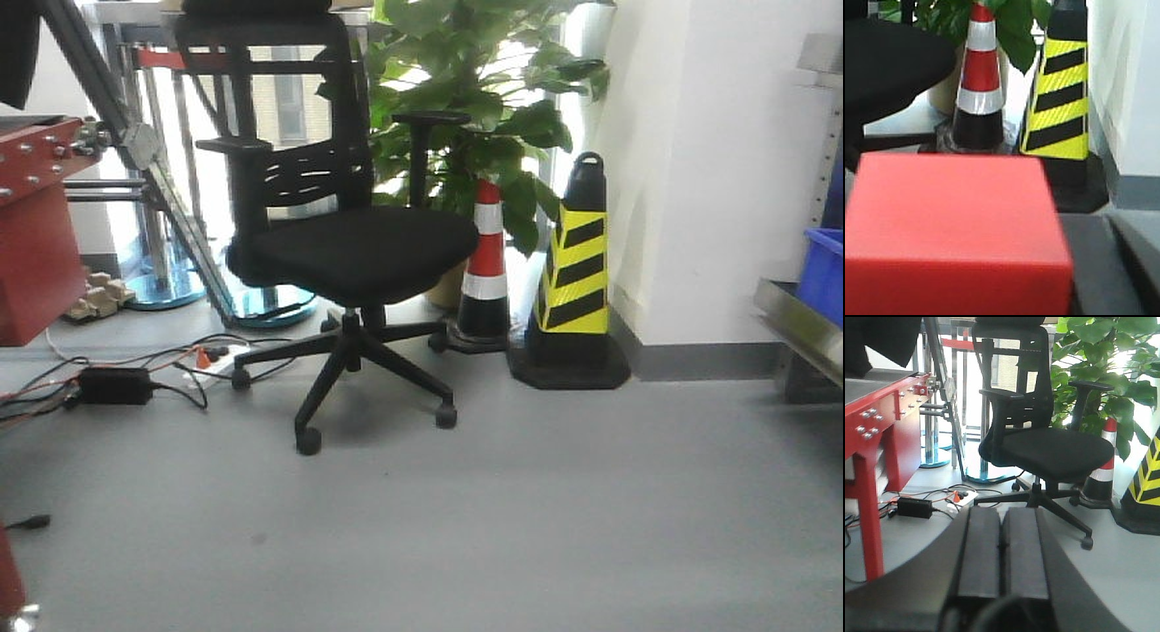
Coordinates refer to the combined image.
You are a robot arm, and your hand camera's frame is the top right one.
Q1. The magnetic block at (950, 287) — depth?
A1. about 3.2 inches

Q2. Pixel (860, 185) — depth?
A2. about 3.7 inches

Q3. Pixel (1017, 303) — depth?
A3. about 3.3 inches

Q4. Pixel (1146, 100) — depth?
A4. about 64.9 inches

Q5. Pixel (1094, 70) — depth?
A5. about 81.0 inches

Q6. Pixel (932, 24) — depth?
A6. about 74.4 inches

